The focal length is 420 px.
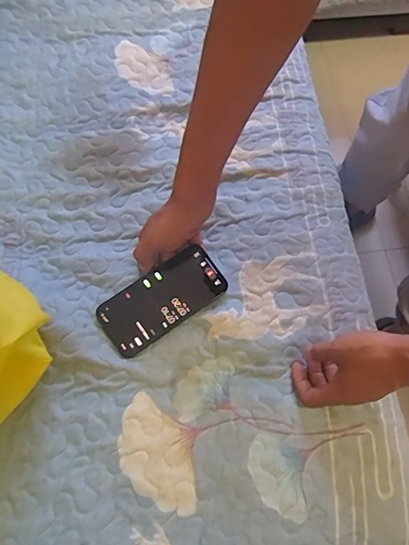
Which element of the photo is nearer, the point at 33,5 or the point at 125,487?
the point at 125,487

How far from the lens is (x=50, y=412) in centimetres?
48.9

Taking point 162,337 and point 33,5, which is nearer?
point 162,337

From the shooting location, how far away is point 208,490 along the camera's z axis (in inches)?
17.97

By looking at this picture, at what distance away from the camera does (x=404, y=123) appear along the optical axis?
0.55 meters

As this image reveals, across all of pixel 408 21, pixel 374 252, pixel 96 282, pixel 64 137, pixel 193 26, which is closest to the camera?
pixel 96 282

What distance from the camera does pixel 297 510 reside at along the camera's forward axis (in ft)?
1.47

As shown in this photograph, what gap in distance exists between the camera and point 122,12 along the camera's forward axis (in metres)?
0.72

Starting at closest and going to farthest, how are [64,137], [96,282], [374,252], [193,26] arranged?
[96,282]
[64,137]
[193,26]
[374,252]

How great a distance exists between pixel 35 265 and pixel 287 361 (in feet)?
1.13

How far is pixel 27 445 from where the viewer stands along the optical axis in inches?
18.54

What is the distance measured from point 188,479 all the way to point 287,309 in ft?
0.74

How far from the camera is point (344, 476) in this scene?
1.513ft

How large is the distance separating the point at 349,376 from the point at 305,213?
24.6 centimetres

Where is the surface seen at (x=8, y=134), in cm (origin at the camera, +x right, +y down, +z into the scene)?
(-29.1, -20.6, 63.0)

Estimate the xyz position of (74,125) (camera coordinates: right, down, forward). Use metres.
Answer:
(-0.197, -0.223, 0.643)

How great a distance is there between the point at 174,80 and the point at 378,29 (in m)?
0.84

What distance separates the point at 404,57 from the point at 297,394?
3.861 ft

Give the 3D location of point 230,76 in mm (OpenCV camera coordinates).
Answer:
(24, -177, 382)

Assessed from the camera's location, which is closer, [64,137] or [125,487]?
[125,487]

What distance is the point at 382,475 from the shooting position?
0.46m

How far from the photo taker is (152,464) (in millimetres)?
464

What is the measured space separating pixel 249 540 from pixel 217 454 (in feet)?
0.29
